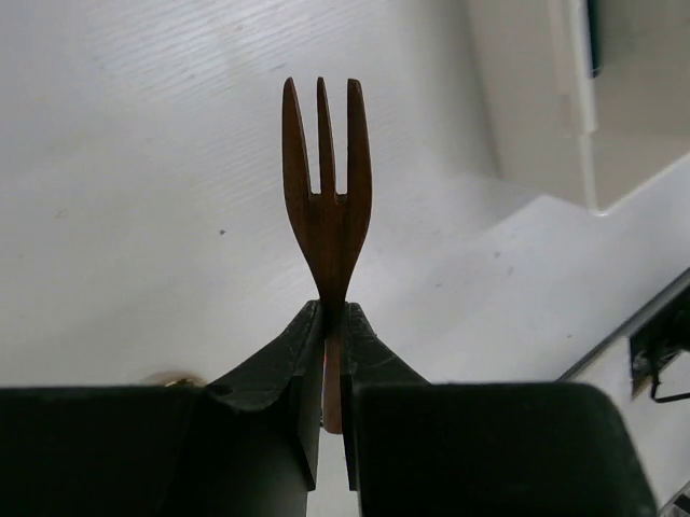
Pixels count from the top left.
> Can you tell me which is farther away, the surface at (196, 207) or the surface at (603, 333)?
The surface at (603, 333)
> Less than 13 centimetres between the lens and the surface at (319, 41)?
No
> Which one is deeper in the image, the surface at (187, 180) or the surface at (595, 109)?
The surface at (595, 109)
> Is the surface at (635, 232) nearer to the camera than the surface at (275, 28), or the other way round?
The surface at (275, 28)
